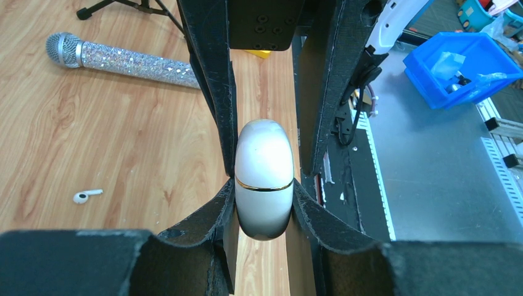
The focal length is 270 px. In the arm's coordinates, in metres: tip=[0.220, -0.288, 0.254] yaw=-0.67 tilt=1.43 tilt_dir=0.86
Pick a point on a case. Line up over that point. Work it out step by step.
Case: at (264, 178)
Spot straight below the gripper: (263, 181)
Error right in the image ≈ -0.012 m
Error up in the image ≈ -0.021 m
Image right, in the arm's axes = (cos(yaw), sin(yaw)) = (cos(-0.67), sin(-0.67)) = (0.784, -0.621)
Image up, in the arm's axes = (-sin(yaw), cos(yaw)) = (0.621, 0.784)
Move = error right × image right + error up × image up = -0.012 × (0.784, -0.621) + (-0.021) × (0.621, 0.784) = (-0.022, -0.009) m
Target = tip + move = (0.220, -0.288) + (-0.022, -0.009) = (0.198, -0.297) m
Distance to move = √((-0.022)² + (-0.009)²) = 0.024 m
Lined up already (within 0.02 m)? 0.024 ≥ 0.02, so no
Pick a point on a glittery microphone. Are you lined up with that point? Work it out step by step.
Glittery microphone: at (123, 58)
Spot straight below the gripper: (263, 181)
Error right in the image ≈ -0.177 m
Error up in the image ≈ 0.270 m
Image right, in the arm's axes = (cos(yaw), sin(yaw)) = (cos(-0.67), sin(-0.67)) = (0.784, -0.621)
Image up, in the arm's axes = (-sin(yaw), cos(yaw)) = (0.621, 0.784)
Move = error right × image right + error up × image up = -0.177 × (0.784, -0.621) + 0.270 × (0.621, 0.784) = (0.029, 0.322) m
Target = tip + move = (0.220, -0.288) + (0.029, 0.322) = (0.249, 0.034) m
Distance to move = √(0.029² + 0.322²) = 0.323 m
Lined up (within 0.02 m)? 0.323 ≥ 0.02, so no
